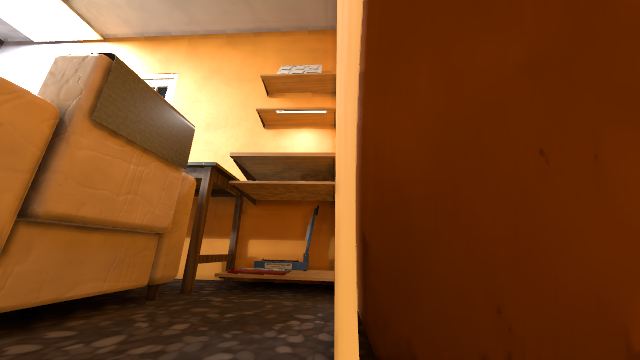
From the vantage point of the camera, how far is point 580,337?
93 millimetres

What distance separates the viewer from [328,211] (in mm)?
1885

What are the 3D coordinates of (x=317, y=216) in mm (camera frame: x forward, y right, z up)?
(1878, -21, -305)

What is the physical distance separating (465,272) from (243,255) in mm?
1880

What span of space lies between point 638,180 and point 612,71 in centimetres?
4.1

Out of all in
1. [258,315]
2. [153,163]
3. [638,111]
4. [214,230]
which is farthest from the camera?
[214,230]

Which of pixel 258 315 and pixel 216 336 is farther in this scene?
pixel 258 315

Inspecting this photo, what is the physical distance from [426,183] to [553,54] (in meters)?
0.159

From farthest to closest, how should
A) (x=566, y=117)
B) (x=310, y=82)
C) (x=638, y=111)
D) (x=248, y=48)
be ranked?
1. (x=248, y=48)
2. (x=310, y=82)
3. (x=566, y=117)
4. (x=638, y=111)

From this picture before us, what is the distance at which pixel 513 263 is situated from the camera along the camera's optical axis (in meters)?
0.128

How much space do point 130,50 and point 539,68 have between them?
144.99 inches

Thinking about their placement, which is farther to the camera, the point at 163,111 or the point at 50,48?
the point at 50,48

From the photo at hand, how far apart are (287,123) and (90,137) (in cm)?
156.2

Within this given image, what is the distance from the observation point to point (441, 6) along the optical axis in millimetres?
219

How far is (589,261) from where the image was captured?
9.0 cm

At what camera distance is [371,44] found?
0.654 meters

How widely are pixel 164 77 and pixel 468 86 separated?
10.157 feet

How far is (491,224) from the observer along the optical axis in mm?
146

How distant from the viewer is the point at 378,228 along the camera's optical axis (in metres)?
0.525

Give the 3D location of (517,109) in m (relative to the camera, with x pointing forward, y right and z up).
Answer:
(0.126, 0.111, 0.040)

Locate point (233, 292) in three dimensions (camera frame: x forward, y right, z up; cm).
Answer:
(129.6, -50.0, -65.0)

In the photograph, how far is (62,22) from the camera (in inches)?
97.01

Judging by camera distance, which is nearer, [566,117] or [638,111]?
[638,111]
